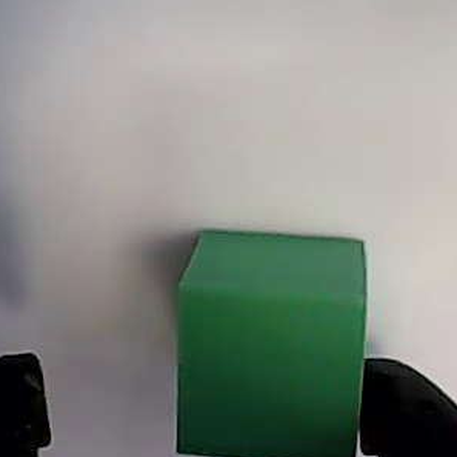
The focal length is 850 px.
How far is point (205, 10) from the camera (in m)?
0.11
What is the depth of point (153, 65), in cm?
11.1
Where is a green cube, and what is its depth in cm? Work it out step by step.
Position in the image: (271, 317)
Opposite edges: (178, 341), (362, 353)
Apparent size = √((362 − 178)² + (353 − 341)²) = 184 px
Physical size ≈ 2.1 cm
Depth = focal length × physical size / apparent size = 850 × 2.1 / 184 = 9.7 cm
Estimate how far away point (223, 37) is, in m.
0.11
